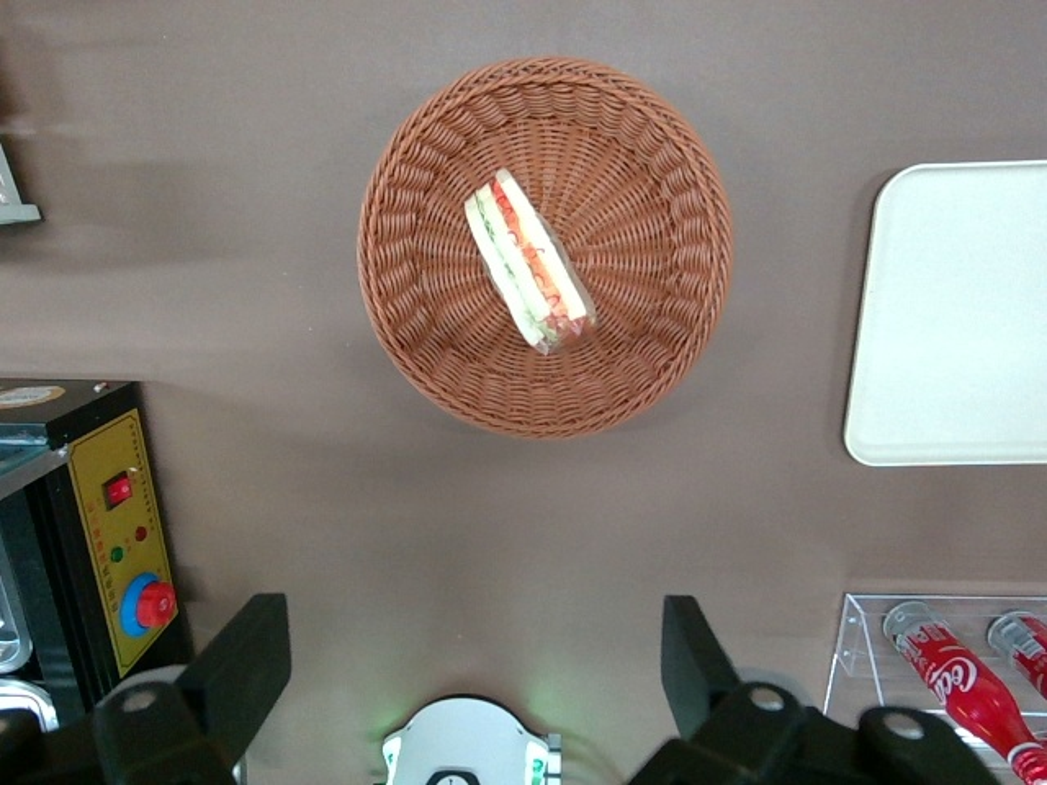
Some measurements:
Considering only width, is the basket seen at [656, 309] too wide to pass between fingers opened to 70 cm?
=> No.
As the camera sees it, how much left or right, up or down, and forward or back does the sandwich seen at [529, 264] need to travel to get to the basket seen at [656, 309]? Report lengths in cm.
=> 11.0 cm right, 2.1 cm down and 8.7 cm forward.
